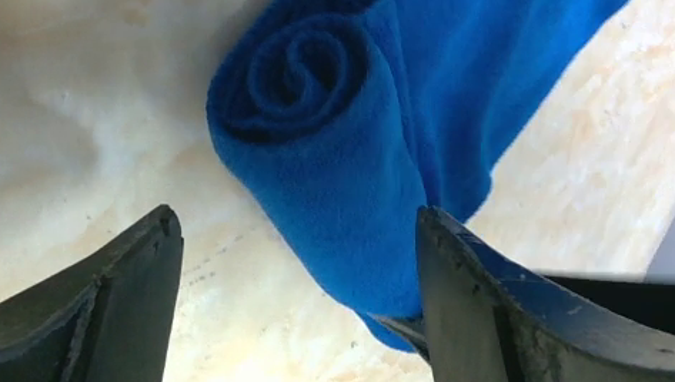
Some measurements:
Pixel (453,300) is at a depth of 4.6 inches.
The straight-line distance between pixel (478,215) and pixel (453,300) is 8.8 inches.
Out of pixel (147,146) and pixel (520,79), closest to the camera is pixel (147,146).
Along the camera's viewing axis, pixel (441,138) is 9.3 inches out.
